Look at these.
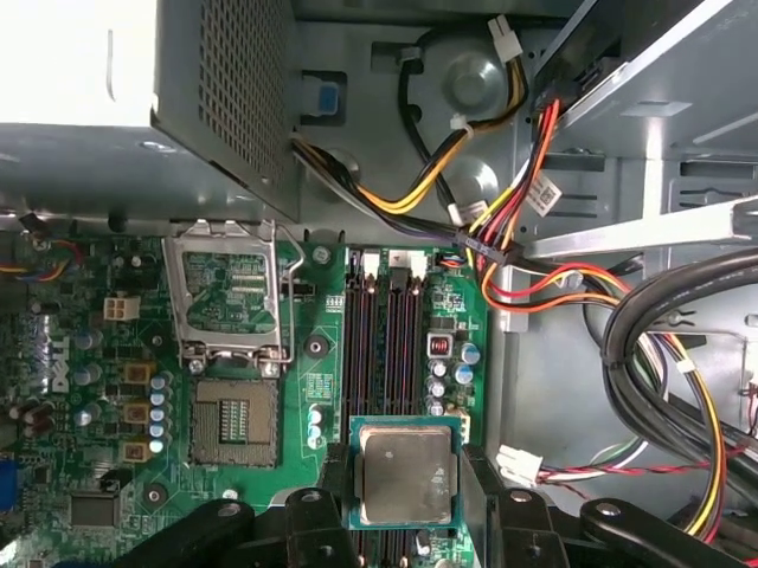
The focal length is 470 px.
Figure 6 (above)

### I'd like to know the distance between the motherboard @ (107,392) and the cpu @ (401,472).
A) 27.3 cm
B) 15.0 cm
B)

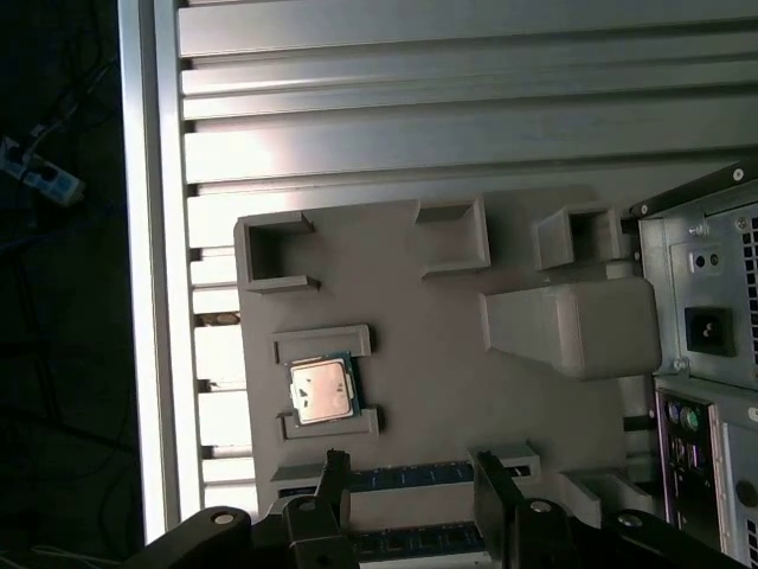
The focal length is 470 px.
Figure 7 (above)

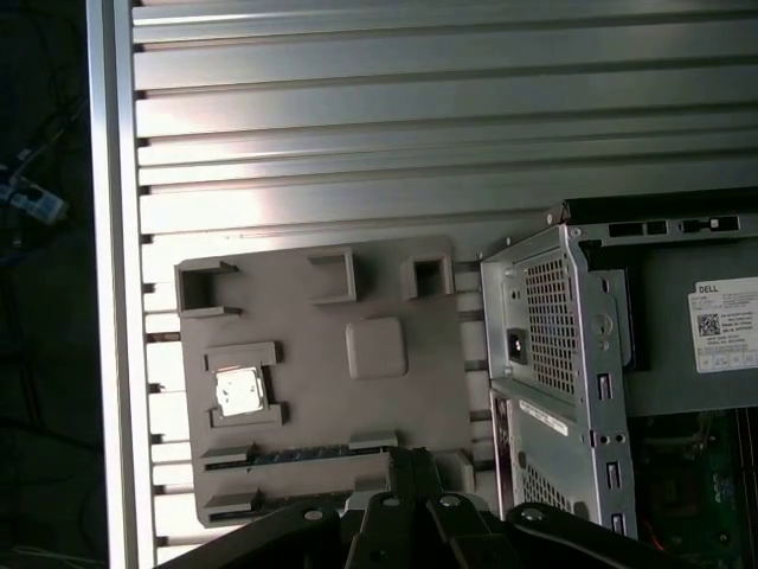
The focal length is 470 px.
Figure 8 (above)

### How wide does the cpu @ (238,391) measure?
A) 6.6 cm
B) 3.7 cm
B)

